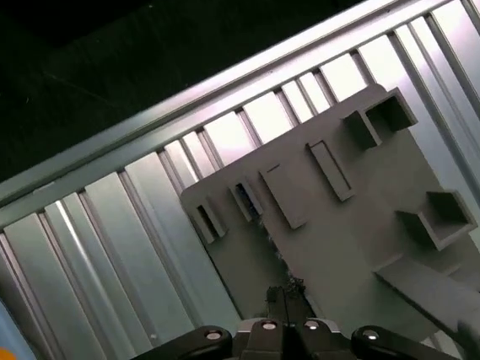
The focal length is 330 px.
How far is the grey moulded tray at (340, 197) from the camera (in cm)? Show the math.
Actual size ≈ 20.9 cm
Edge pixels: (235, 302), (440, 187)
Apparent size = √((440 − 235)² + (302 − 187)²) = 235 px
Depth = focal length × actual size / apparent size = 330 × 20.9 / 235 = 29.3 cm
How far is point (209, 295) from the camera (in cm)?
29.3
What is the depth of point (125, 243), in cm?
29.4
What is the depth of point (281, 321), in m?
0.12
